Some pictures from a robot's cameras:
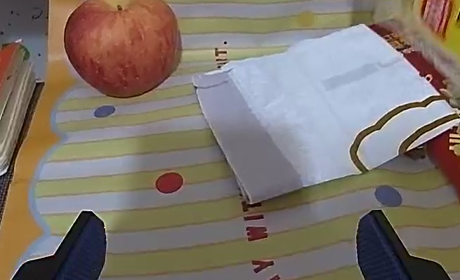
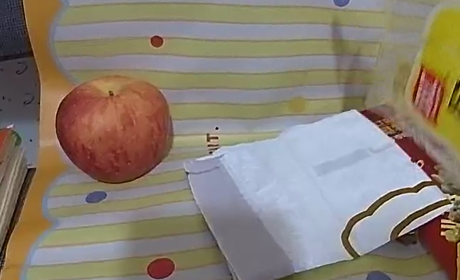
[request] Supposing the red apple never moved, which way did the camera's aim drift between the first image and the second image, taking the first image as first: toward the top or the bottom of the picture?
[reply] The top
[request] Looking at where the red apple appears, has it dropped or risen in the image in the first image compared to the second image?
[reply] Risen
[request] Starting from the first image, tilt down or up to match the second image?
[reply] Up
